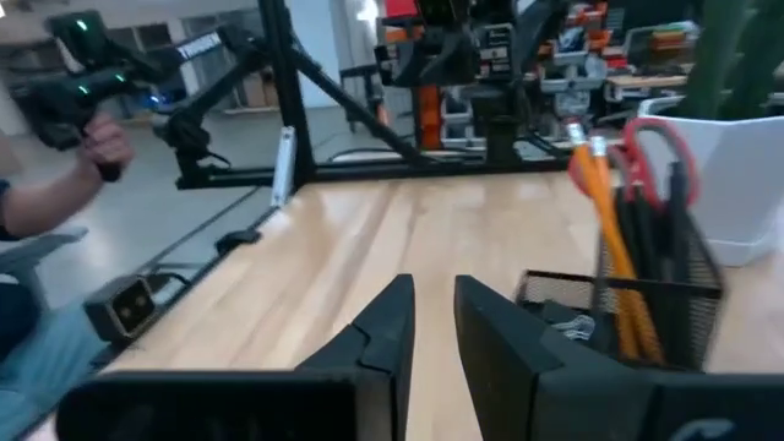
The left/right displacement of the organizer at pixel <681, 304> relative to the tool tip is 13cm to the right.
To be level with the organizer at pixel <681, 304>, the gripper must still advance 7cm.
